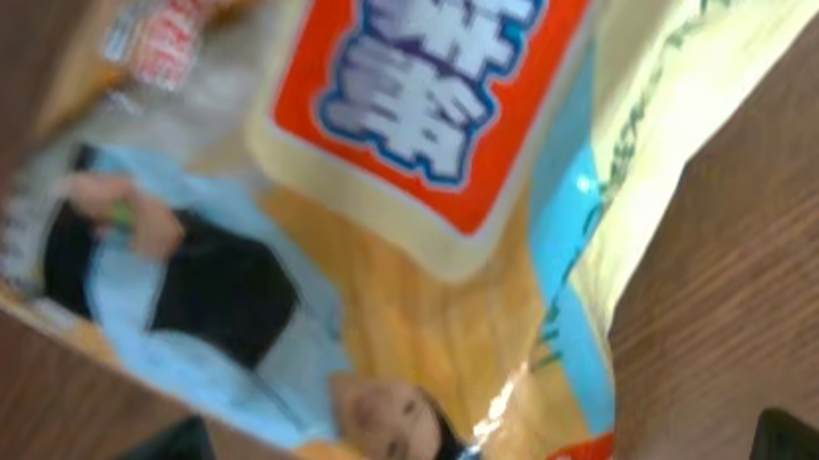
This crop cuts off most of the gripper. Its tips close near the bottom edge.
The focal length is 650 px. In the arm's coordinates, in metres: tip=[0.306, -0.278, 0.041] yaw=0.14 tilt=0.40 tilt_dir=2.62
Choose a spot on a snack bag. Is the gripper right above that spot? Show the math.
Snack bag: at (330, 234)
Going straight down, the gripper lands at: (485, 437)
Offset right in the picture ~ -0.029 m
Offset up in the picture ~ 0.028 m
Picture right, in the arm's axes = (cos(yaw), sin(yaw)) = (cos(0.14), sin(0.14)) = (0.990, 0.140)
Picture up, in the arm's axes = (-sin(yaw), cos(yaw)) = (-0.140, 0.990)
Move = offset right * picture right + offset up * picture up = -0.029 * (0.990, 0.140) + 0.028 * (-0.140, 0.990) = (-0.033, 0.024) m
Goal = tip + move = (0.306, -0.278) + (-0.033, 0.024) = (0.273, -0.254) m
Distance to move = sqrt((-0.033)**2 + 0.024**2) = 0.041 m
Lined up (within 0.02 m)? 0.041 >= 0.02, so no
